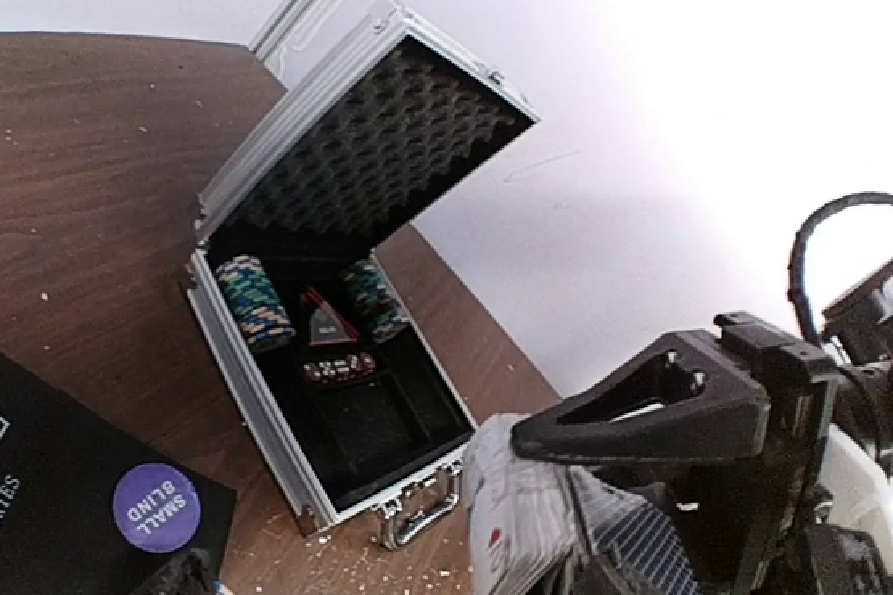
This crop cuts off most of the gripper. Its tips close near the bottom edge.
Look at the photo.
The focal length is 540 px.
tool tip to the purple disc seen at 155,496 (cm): 20.0
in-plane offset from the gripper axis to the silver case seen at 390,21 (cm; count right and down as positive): -0.7, -11.6
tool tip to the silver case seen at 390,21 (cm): 26.3
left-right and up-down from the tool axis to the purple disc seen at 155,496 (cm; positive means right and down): -12.4, 10.3
